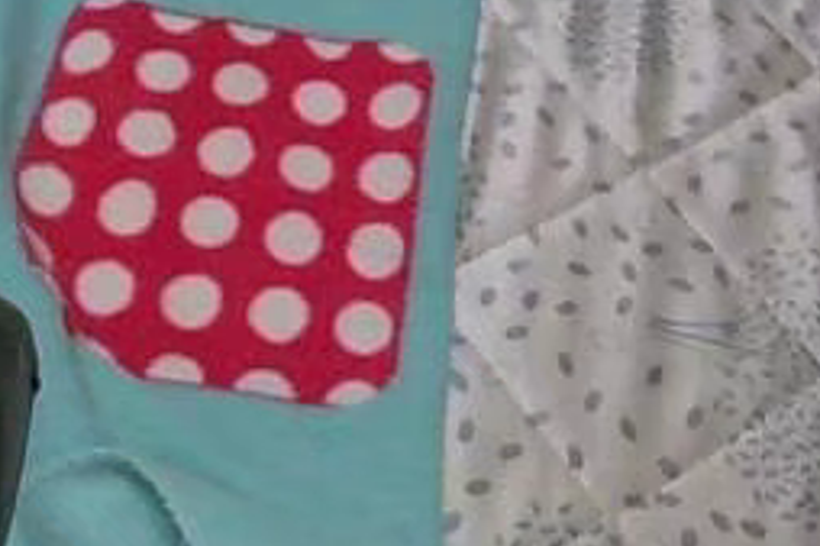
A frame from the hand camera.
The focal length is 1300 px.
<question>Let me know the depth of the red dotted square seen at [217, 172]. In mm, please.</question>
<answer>approx. 450 mm</answer>
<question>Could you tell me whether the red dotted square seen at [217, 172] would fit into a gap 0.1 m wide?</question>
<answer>no</answer>
